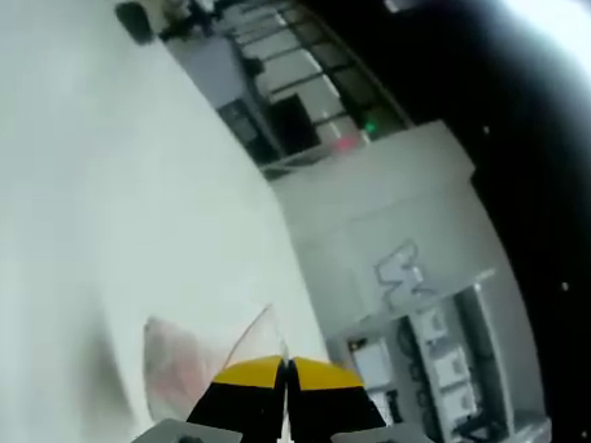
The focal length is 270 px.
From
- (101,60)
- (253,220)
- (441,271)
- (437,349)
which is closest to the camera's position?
(101,60)

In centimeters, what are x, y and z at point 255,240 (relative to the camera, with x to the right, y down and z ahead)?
(-8.8, 4.2, 60.8)

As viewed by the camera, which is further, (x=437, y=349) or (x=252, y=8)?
(x=252, y=8)

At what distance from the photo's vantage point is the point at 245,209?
2.027ft

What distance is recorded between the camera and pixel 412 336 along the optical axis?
2.205 metres

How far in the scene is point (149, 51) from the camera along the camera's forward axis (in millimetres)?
374

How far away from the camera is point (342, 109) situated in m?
3.581

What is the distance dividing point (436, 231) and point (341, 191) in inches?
41.49

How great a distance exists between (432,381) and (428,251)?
1.282 meters

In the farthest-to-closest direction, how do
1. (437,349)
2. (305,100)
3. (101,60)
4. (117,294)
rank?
(305,100) > (437,349) > (101,60) > (117,294)

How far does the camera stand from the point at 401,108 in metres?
3.281

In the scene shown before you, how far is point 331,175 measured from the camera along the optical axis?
8.944 feet

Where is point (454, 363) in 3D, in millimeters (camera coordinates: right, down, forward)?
(1194, 1023, 1589)

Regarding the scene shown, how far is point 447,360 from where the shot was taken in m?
1.614

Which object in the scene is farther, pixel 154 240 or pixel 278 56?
pixel 278 56

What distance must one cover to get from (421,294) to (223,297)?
250.3cm

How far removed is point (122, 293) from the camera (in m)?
0.183

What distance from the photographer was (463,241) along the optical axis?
8.036 feet

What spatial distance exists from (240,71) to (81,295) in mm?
2285

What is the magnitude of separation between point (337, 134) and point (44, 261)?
3.659 m

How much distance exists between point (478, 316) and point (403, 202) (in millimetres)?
1312

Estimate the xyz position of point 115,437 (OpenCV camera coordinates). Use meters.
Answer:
(-0.114, 0.140, 0.108)

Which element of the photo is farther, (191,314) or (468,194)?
(468,194)
